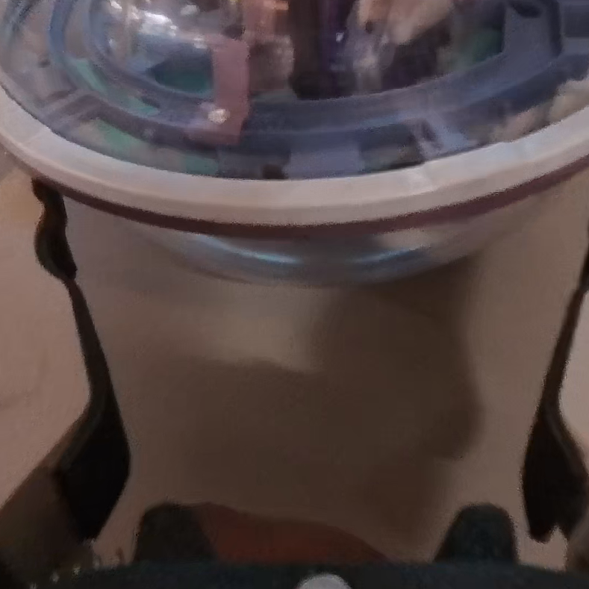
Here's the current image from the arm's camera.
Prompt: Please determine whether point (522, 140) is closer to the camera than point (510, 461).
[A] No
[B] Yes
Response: B

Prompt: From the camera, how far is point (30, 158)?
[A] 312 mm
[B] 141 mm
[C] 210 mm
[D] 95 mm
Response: D

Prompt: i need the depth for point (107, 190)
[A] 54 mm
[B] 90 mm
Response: B

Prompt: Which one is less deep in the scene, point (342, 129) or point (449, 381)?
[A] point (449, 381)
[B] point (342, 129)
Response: B

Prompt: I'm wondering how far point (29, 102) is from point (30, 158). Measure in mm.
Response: 11 mm

